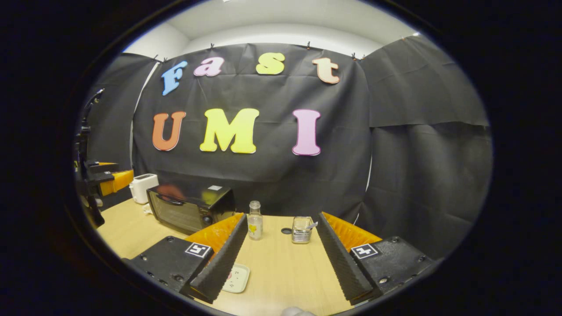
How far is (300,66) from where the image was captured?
676 millimetres

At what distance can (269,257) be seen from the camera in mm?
373

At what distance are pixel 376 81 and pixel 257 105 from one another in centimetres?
76.3

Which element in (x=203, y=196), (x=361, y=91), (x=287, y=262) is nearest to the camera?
(x=287, y=262)

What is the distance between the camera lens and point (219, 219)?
424mm

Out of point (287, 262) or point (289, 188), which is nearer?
point (287, 262)

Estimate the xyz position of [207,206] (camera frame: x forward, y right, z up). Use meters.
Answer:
(0.380, -0.232, -0.157)

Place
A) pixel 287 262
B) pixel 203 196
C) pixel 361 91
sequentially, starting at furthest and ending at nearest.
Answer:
pixel 361 91
pixel 203 196
pixel 287 262

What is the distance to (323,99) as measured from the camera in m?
0.695

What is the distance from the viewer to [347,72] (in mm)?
666

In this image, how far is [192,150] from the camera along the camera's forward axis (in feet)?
2.280

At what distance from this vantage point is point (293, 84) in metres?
0.688

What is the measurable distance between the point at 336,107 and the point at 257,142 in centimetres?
50.2

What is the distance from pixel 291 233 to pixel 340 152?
53.3 cm

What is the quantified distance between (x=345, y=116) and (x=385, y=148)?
30.8cm

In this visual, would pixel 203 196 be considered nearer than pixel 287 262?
No

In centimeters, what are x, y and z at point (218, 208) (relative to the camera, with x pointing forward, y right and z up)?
(43.3, -21.9, -18.3)

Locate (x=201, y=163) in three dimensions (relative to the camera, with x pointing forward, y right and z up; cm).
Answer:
(71.9, -46.3, -0.9)

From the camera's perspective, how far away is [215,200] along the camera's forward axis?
0.428 m

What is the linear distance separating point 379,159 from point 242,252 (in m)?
0.823

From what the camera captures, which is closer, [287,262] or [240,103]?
[287,262]

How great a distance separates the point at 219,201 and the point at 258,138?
0.425 m

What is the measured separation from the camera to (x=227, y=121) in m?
0.714
